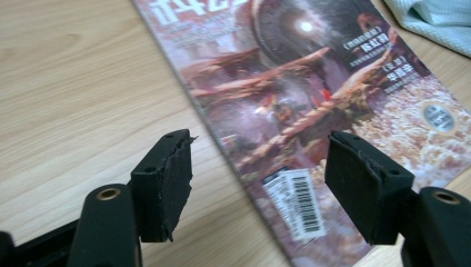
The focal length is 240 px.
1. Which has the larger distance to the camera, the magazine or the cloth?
the cloth
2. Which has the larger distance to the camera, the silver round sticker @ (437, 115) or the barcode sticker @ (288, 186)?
the silver round sticker
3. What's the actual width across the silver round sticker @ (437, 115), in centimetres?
approximately 2.6 centimeters
